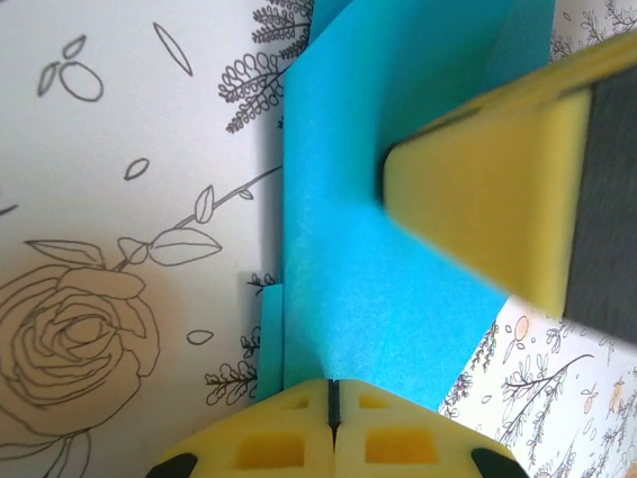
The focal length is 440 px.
| estimated depth of the point at (567,313) | 7 cm |
| the point at (332,432) ↔ the point at (571,367) distance | 16 cm |
| lens-to-point at (75,256) distance | 6 cm |
| Euclidean the point at (75,256)–the point at (527,119) | 7 cm |
| measured depth of the point at (571,367) | 18 cm |
| the point at (456,429) depth (from camera) | 7 cm |
| the point at (332,432) distance from lens | 7 cm |
| est. distance the point at (456,429) to the point at (503,387) | 9 cm |
